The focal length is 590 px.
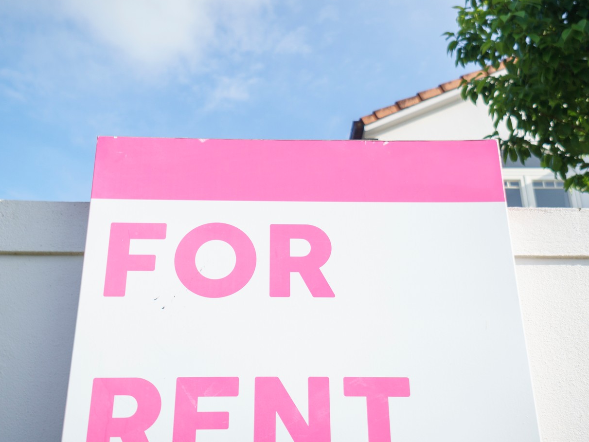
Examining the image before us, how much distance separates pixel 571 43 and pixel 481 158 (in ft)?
7.12

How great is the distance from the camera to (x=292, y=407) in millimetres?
2188

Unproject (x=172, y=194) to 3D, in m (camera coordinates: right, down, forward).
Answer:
(-0.51, -0.11, 2.50)

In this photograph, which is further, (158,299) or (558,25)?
(558,25)

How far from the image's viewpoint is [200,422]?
7.13ft

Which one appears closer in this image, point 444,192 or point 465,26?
point 444,192

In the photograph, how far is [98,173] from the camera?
253 cm

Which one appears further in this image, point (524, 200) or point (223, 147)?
point (524, 200)

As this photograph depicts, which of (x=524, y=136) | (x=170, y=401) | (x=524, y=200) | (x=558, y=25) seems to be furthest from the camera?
(x=524, y=200)

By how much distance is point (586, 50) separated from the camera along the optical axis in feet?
13.8

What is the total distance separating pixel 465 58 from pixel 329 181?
128 inches

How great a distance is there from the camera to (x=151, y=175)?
252 cm

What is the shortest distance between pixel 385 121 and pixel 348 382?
9.11 m

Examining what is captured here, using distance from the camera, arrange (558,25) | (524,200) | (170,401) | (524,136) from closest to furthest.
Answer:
1. (170,401)
2. (558,25)
3. (524,136)
4. (524,200)

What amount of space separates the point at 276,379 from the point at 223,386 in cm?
20

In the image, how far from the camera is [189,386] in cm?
222

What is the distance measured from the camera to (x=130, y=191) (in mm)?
2498

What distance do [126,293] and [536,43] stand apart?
134 inches

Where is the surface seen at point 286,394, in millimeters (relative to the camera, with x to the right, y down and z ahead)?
(-31, 655, 2205)

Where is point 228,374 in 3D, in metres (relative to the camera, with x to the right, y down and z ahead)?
(-0.25, 0.58, 2.24)

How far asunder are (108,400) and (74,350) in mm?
235

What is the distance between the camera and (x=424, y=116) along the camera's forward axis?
36.4ft

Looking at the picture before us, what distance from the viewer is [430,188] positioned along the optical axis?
2.52 metres
